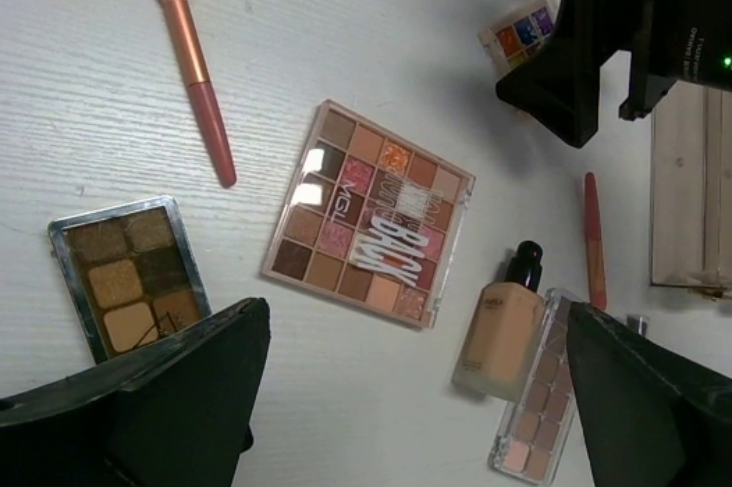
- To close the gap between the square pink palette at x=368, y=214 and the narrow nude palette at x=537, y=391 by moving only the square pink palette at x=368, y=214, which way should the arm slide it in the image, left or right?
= right
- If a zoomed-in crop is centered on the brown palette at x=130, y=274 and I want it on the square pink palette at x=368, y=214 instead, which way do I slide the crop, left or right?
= right
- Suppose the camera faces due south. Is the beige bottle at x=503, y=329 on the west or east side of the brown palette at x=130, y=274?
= west
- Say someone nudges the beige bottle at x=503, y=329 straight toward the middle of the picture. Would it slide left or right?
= left
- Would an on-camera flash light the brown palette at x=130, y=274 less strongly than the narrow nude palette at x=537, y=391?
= no
